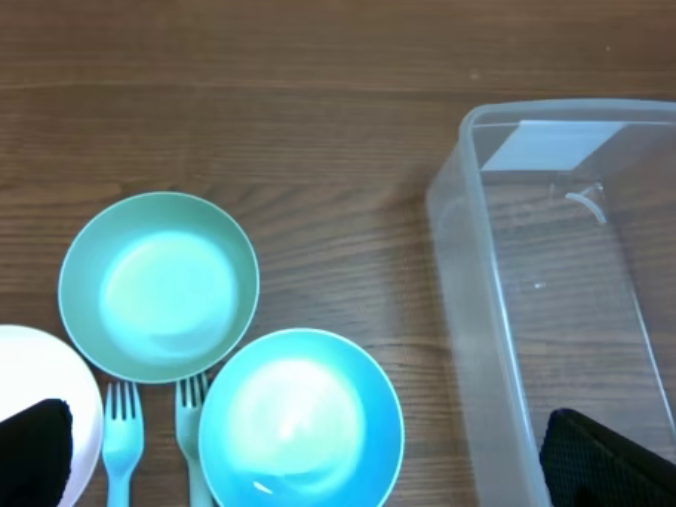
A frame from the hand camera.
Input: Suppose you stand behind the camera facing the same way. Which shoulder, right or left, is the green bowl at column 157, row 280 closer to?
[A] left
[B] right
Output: A
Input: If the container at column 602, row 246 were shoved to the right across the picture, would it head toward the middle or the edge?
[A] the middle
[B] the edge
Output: B
